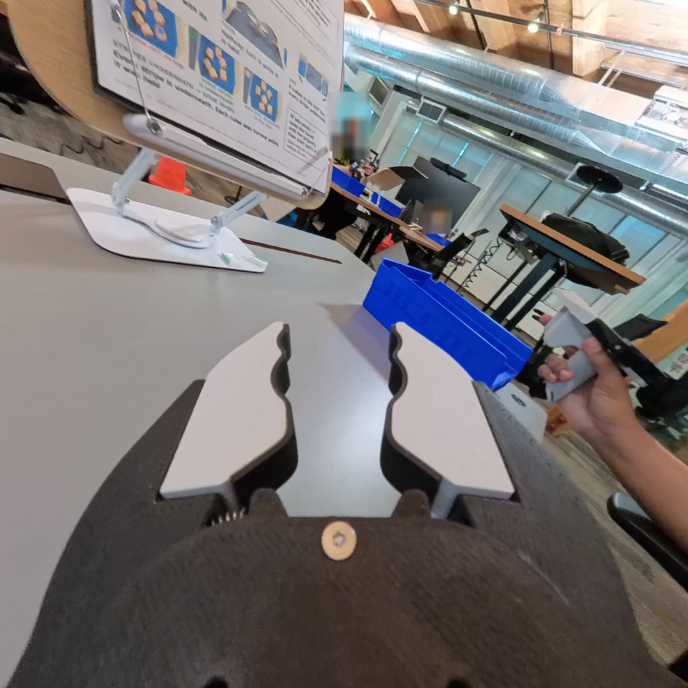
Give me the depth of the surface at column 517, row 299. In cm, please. Depth: 166.1 centimeters.
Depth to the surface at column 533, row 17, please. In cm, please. About 365.6 centimeters from the camera.
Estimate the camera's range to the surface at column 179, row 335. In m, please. Roughly 0.273 meters from the viewpoint.
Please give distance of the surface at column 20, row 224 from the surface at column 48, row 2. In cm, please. Somewhere around 18.4 centimeters.
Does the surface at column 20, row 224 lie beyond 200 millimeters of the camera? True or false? True.
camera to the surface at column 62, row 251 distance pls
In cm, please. 28.3 centimeters or so.
